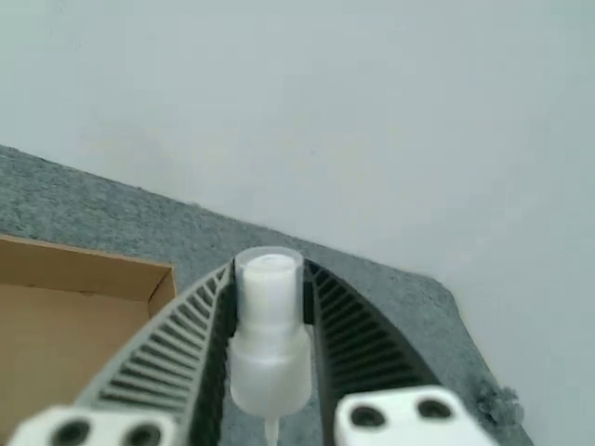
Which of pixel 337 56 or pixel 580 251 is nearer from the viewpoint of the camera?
pixel 337 56

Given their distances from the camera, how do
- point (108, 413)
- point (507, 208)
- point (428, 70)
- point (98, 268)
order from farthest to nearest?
1. point (507, 208)
2. point (428, 70)
3. point (98, 268)
4. point (108, 413)

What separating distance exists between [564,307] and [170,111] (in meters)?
0.680

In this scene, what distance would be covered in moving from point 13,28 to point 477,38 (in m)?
0.492

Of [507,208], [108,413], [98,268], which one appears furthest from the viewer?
[507,208]

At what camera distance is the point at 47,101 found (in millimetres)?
454

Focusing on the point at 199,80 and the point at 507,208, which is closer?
the point at 199,80

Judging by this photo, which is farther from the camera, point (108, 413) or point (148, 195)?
point (148, 195)

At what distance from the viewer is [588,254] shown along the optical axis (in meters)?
0.687

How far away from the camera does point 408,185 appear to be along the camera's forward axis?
0.646 metres

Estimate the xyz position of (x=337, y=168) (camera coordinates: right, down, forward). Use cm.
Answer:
(6.0, -8.7, 60.0)

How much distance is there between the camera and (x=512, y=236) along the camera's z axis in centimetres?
76.2

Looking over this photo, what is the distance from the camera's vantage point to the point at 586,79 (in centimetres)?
55.7

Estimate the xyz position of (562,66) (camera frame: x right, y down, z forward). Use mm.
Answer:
(340, -208, 536)

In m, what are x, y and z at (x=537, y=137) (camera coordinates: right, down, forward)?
(0.354, -0.136, 0.619)

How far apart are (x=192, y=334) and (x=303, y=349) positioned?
1.66 inches

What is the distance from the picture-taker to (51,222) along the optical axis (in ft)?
1.455

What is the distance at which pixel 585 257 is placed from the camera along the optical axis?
0.690 metres

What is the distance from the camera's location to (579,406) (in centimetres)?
63.9

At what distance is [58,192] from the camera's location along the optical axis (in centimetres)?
48.0

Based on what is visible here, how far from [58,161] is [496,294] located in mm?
751

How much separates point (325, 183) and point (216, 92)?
8.35 inches

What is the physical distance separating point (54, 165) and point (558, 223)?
775mm
